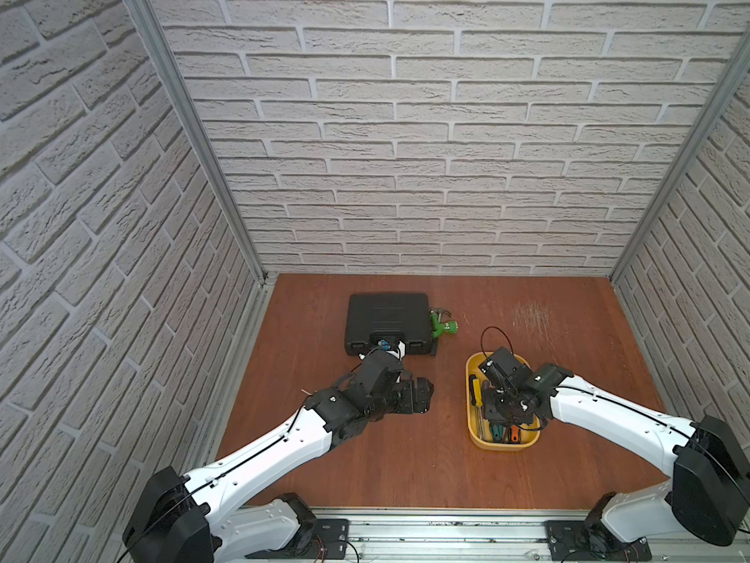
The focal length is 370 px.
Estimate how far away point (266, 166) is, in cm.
97.3
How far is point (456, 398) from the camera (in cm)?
96.6
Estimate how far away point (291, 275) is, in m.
1.245
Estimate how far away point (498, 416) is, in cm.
75.7
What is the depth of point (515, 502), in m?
0.808
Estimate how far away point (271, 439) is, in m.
0.499
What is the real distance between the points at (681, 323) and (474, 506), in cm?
69.7
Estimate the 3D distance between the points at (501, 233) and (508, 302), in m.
0.215
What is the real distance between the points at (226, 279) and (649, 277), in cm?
123.6
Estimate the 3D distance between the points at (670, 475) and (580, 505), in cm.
40.8
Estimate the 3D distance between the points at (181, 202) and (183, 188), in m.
0.034
